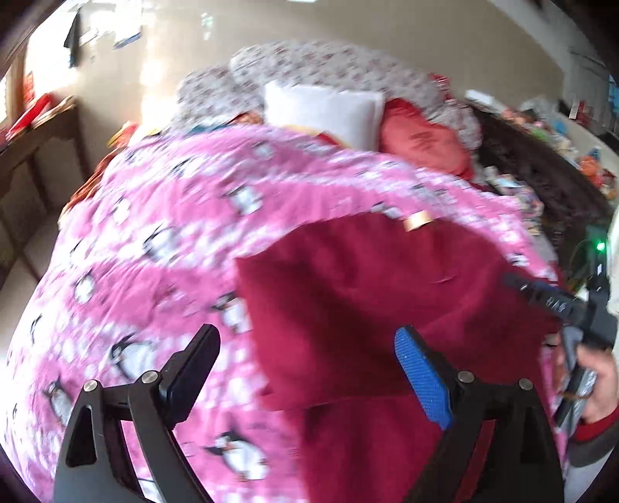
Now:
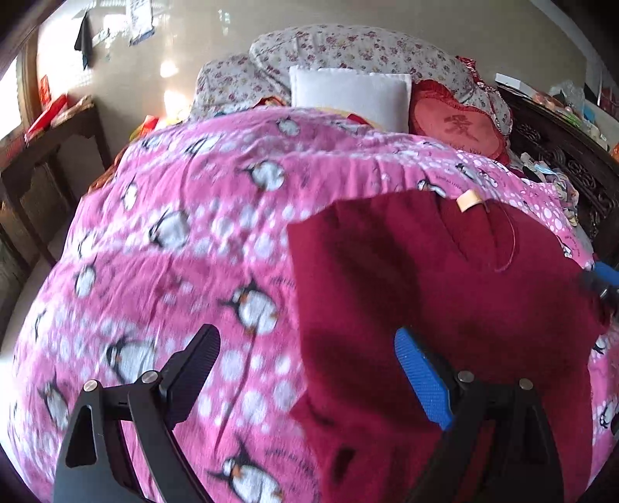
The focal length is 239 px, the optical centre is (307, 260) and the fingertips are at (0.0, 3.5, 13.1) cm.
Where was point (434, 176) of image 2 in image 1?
[391, 198]
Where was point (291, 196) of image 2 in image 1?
[266, 219]
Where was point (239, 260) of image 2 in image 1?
[223, 272]
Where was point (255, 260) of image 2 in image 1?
[237, 272]
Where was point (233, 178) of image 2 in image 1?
[216, 201]
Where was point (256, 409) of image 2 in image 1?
[241, 392]
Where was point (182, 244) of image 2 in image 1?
[173, 257]
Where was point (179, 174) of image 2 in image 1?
[167, 194]
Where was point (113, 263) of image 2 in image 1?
[110, 273]
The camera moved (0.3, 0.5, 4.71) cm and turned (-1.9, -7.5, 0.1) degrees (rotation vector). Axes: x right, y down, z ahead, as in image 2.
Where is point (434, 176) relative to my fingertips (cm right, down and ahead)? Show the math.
Same point in image 1: (391, 198)
Lens distortion: too large to triangulate
Depth ~ 24.9 cm
Right of the camera ~ 15.5 cm
Down from the camera ~ -10.2 cm
From the fingertips = (right, down, depth) - fingertips = (15.5, -10.2, 24.9) - (0.0, 3.5, 13.1) = (15.5, -13.7, 11.8) cm
Between the fingers? no
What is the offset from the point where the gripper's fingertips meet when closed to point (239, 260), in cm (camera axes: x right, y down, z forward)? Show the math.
Same point in image 1: (223, 272)
Lens distortion: too large to triangulate
Depth ~ 21.0 cm
Right of the camera = (x - centre x) * depth / focal length = (239 - 307) * 21.0 / 239 = -6.0 cm
Down from the camera = (y - centre y) * depth / focal length = (260 - 260) * 21.0 / 239 = 0.0 cm
From the fingertips = (right, down, depth) - fingertips = (-6.0, 0.0, 21.0) - (0.0, 3.5, 13.1) = (-6.0, -3.5, 7.9) cm
Between the fingers? no
